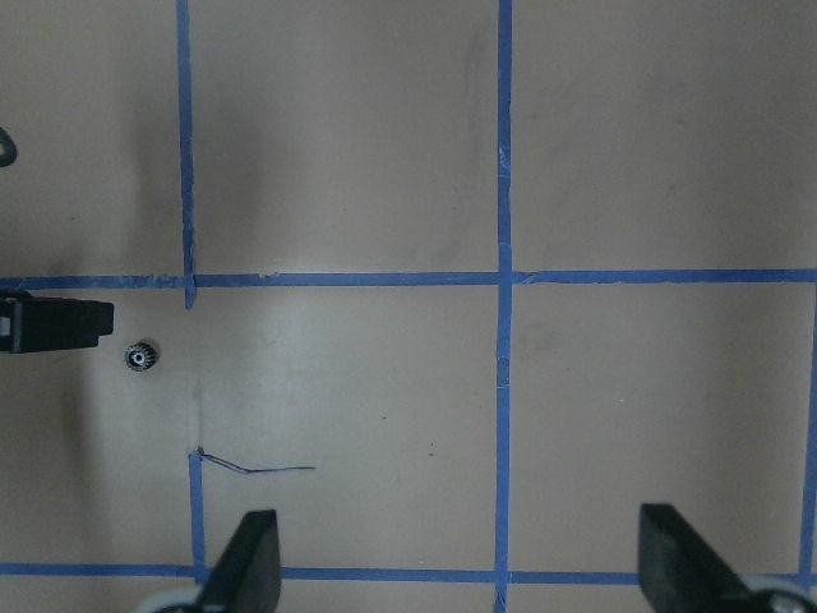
What's the left-right separation from the fingertips to the small black gear near 141,356?

left: 22.8 cm

How far ahead of the fingertips, in the direction they point, is the small black gear near 141,356?

31.1 cm

